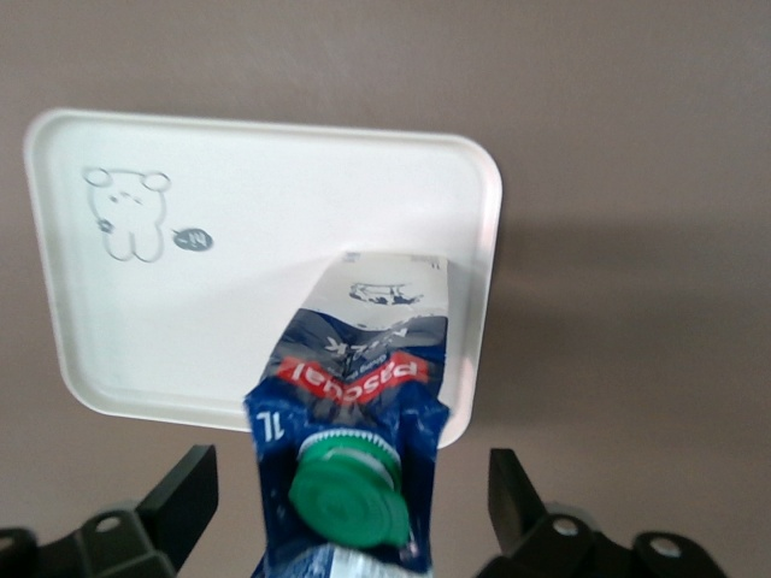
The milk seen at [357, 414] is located three centimetres from the end effector's fingertips.
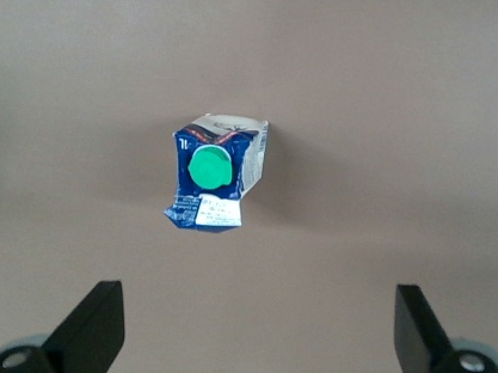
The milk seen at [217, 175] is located twenty centimetres from the end effector's fingertips.
